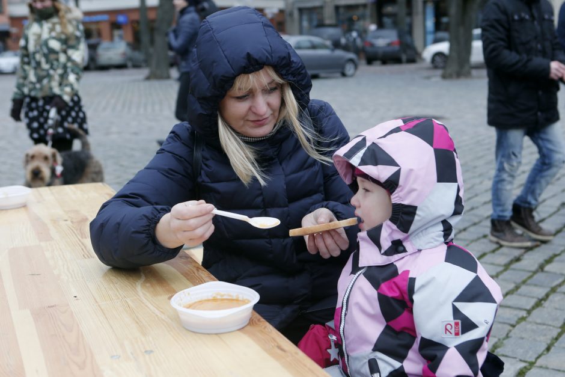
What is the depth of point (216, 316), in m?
1.52
